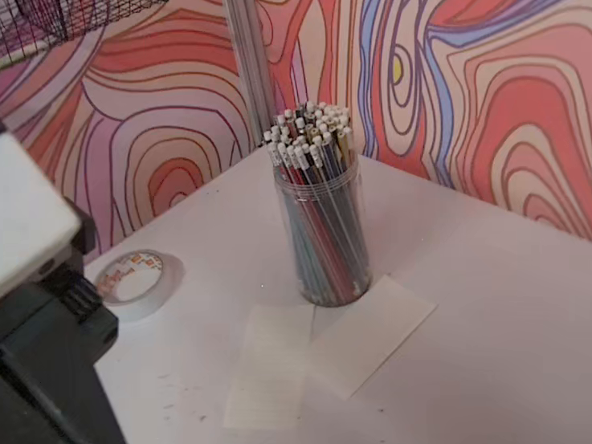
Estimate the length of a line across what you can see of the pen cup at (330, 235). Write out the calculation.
Physical size ~ 7.2 cm
Endpoints: (291, 242), (362, 230)
Apparent size = sqrt((362 - 291)**2 + (242 - 230)**2) = 72 px
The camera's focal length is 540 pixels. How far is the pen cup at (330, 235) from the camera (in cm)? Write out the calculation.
Distance = focal length * physical size / apparent size = 540 * 7.2 / 72 = 54.0 cm
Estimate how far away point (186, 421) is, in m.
0.508
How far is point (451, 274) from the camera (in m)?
0.592
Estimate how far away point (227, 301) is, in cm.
61.5
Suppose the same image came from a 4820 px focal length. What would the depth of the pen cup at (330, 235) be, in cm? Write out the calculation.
Distance = focal length * physical size / apparent size = 4820 * 7.2 / 72 = 482.0 cm
